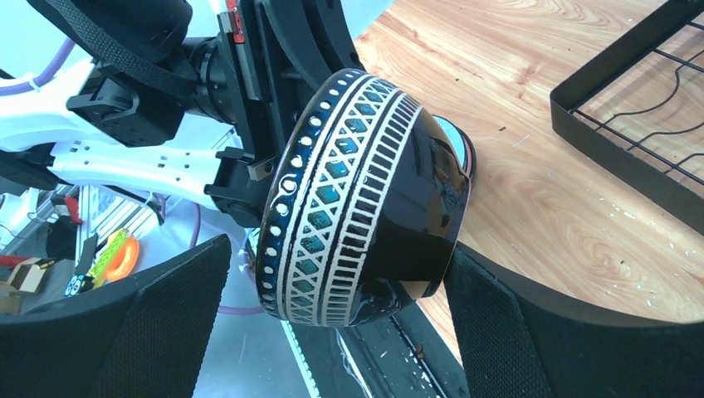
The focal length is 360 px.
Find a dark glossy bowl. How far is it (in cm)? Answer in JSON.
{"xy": [370, 194], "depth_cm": 11.2}
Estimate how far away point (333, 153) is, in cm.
11.3
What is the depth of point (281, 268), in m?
0.116
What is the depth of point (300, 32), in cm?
17.5
